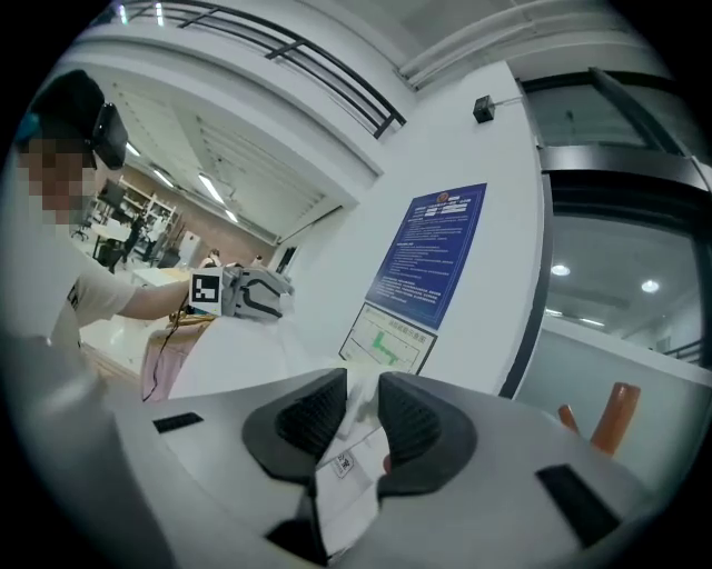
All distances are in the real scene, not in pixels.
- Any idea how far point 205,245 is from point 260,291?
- Approximately 5.93 m
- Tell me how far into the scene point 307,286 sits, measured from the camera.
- Approximately 1.22 m
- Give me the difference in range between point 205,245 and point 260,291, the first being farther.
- Approximately 3.64 m
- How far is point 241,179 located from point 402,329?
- Approximately 3.21 m
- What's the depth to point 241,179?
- Approximately 2.11 m
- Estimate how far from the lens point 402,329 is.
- Approximately 0.43 m
